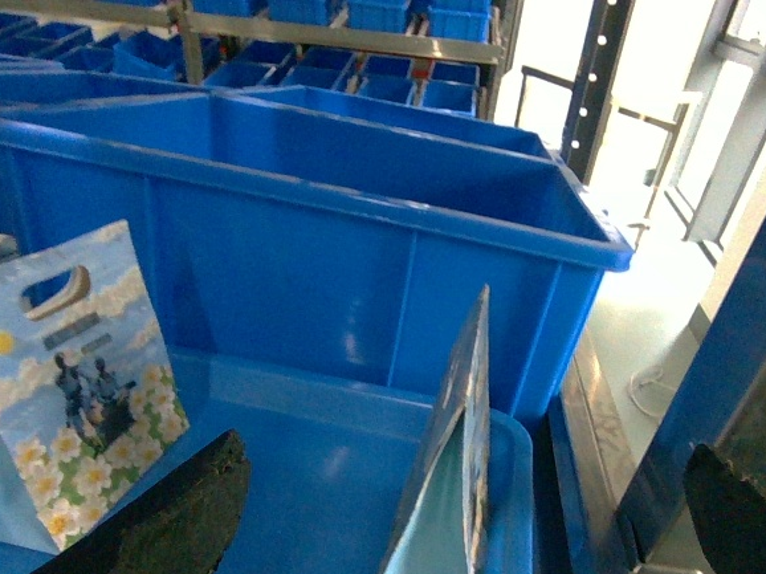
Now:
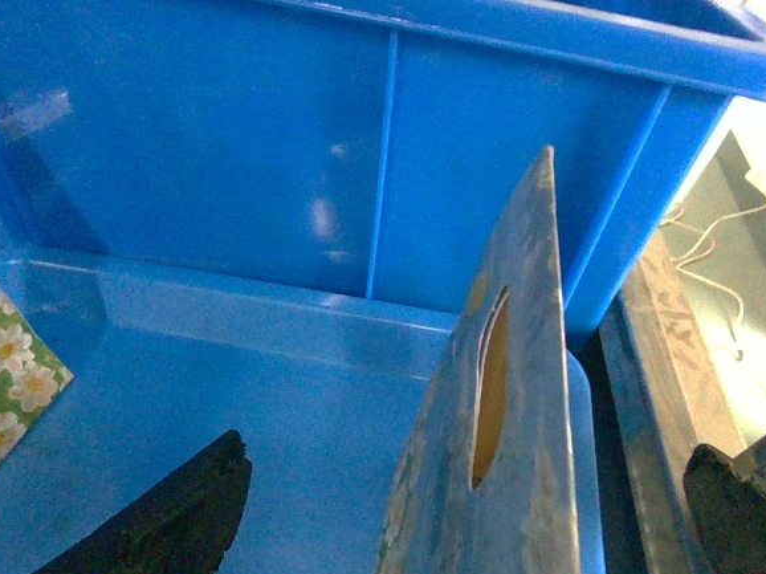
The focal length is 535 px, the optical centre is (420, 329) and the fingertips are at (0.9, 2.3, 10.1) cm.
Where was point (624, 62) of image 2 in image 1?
[535, 251]
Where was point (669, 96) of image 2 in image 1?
[562, 268]
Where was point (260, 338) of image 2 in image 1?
[310, 410]
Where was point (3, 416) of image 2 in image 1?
[153, 441]
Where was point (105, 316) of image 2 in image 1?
[210, 391]
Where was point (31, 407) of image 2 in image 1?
[167, 439]
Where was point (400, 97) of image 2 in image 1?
[415, 268]
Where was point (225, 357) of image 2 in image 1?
[286, 421]
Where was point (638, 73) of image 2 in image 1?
[543, 256]
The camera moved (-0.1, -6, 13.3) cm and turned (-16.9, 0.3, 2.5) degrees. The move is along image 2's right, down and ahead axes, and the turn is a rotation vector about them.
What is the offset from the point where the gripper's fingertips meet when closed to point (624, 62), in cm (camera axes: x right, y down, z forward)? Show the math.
Same point in image 1: (535, 251)
Lens distortion: small
Without the rotation = (535, 251) rotated by (16.9, -0.3, -2.5) degrees = (535, 72)
Parallax in x = 535 - 624 = -89 px
Pixels from centre = 535 - 420 = 115 px
Depth = (focal length * move right - pixels from centre * move ahead) / parallax = (535 * (-0.1) - 115 * 13.3) / (-89) = (-53.5 - 1529.5) / (-89) = -1583 / (-89) = 17.8 cm
Right of the camera ≈ 6.9 cm
Down from the camera ≈ -9.0 cm
From the fingertips = (right, down, depth) - fingertips = (6.9, -9.0, 17.8) - (0.9, 2.3, 10.1) = (6.0, -11.3, 7.7) cm
Would closing now pinch that exact spot? no
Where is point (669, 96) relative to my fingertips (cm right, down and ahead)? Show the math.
Same point in image 1: (562, 268)
Lens distortion: small
Without the rotation = (562, 268) rotated by (16.9, -0.3, -2.5) degrees = (564, 91)
Parallax in x = 564 - 669 = -105 px
Pixels from centre = 564 - 420 = 144 px
Depth = (focal length * move right - pixels from centre * move ahead) / parallax = (535 * (-0.1) - 144 * 13.3) / (-105) = (-53.5 - 1915.2) / (-105) = -1968.7 / (-105) = 18.7 cm
Right of the camera = (x - centre x) * depth / focal length = (669 - 420) * 18.7 / 535 = 8.7 cm
Down from the camera = (y - centre y) * depth / focal length = (96 - 329) * 18.7 / 535 = -8.1 cm
From the fingertips = (right, down, depth) - fingertips = (8.7, -8.1, 18.7) - (0.9, 2.3, 10.1) = (7.8, -10.4, 8.6) cm
Would closing now pinch that exact spot? no
